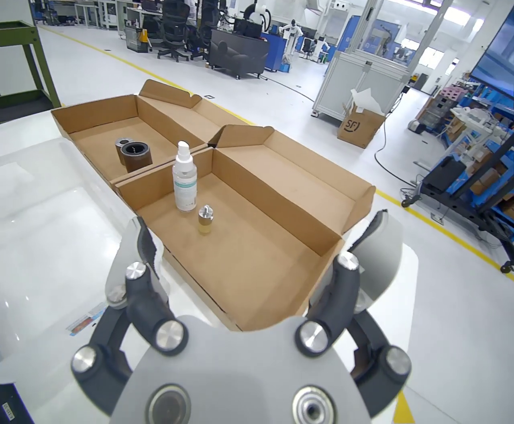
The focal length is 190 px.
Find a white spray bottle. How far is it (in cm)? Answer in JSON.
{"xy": [184, 181], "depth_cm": 31.7}
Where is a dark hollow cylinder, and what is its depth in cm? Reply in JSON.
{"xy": [136, 157], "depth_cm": 35.7}
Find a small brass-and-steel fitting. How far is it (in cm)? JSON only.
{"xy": [205, 222], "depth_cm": 32.9}
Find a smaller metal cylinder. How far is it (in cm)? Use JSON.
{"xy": [121, 144], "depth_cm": 39.8}
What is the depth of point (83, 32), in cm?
400.4
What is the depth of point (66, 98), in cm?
173.7
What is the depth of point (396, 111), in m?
3.711
